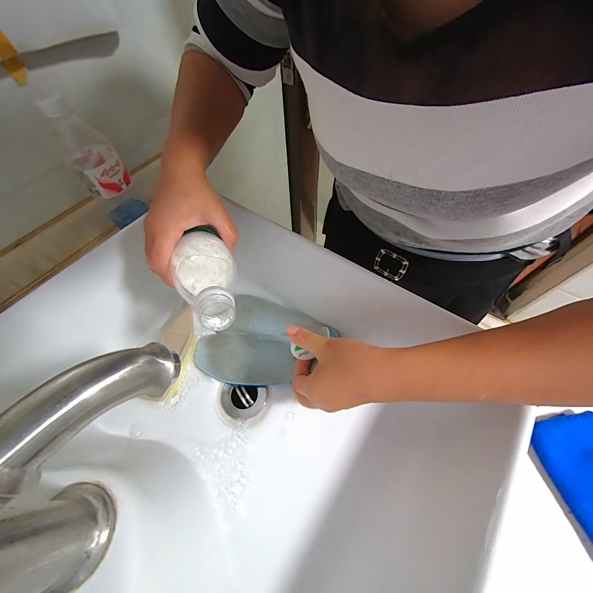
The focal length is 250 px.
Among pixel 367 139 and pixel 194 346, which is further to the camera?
pixel 194 346

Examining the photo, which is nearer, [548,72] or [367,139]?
[548,72]

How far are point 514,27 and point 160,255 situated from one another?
28.5 centimetres

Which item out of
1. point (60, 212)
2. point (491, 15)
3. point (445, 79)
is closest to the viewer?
point (491, 15)

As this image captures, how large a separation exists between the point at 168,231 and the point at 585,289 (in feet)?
4.152

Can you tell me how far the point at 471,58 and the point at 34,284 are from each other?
638 mm

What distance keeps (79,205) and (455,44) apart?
1.839 ft

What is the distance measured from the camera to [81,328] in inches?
12.26

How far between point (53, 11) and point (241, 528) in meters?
0.678

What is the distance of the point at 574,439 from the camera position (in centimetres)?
29.5

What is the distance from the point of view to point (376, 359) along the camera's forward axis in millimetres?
208

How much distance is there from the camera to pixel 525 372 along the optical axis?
0.165 meters

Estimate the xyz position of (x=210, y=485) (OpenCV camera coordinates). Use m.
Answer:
(-0.093, 0.204, 0.272)

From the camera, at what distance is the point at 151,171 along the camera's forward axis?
0.529 metres

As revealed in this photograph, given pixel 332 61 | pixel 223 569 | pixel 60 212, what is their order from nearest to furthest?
pixel 332 61 < pixel 223 569 < pixel 60 212

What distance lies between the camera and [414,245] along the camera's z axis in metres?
0.322

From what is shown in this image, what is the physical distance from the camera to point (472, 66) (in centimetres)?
13.6

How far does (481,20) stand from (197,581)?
0.442 meters

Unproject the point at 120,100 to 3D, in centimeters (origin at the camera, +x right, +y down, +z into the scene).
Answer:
(-31.3, -35.0, 45.0)

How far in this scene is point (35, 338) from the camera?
11.05 inches

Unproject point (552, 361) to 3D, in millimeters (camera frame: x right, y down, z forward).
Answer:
(162, 41, 160)

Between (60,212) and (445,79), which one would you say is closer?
(445,79)

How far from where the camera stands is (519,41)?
0.398 ft
